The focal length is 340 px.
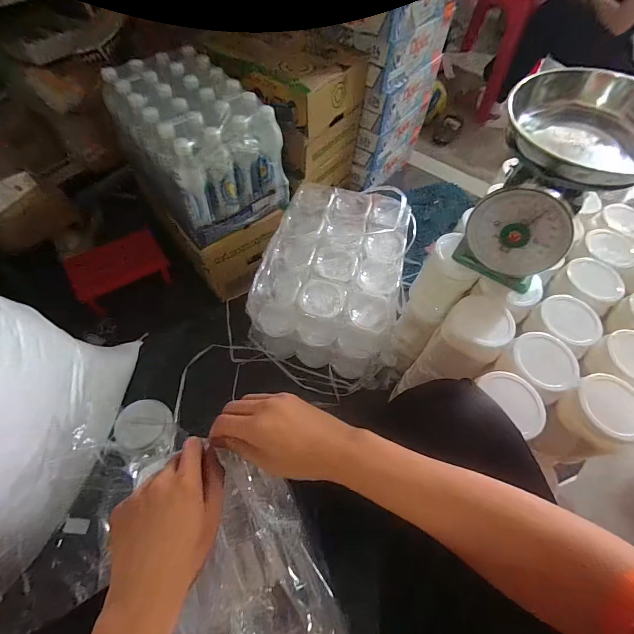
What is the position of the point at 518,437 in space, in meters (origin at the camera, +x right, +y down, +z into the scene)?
(0.219, 0.130, 0.371)

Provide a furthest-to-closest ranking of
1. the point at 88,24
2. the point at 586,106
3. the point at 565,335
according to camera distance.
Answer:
the point at 88,24, the point at 565,335, the point at 586,106

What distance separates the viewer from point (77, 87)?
0.992 meters

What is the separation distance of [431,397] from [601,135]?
0.399 meters

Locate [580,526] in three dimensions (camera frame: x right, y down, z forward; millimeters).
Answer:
(192, 153, 250)

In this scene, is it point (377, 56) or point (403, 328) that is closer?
point (403, 328)

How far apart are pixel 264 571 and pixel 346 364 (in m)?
0.540

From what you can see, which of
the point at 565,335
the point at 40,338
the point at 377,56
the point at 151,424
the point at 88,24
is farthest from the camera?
the point at 88,24

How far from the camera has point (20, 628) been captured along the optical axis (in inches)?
22.74

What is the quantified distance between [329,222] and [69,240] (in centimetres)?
81.1

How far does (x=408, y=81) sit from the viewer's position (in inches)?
40.21

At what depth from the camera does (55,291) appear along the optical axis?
3.325ft

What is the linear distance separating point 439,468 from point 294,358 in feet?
1.961

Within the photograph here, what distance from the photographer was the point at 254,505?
33.6 cm

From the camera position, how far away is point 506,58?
1543 millimetres

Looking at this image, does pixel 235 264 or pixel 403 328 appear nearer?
pixel 403 328

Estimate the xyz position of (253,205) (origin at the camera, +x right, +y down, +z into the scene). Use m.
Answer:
(-0.155, -0.272, 0.837)

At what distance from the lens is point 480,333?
20.46 inches

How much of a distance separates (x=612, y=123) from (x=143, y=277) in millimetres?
1121

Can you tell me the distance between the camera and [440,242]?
589 mm

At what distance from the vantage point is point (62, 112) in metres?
0.972

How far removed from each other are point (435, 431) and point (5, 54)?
4.245 ft
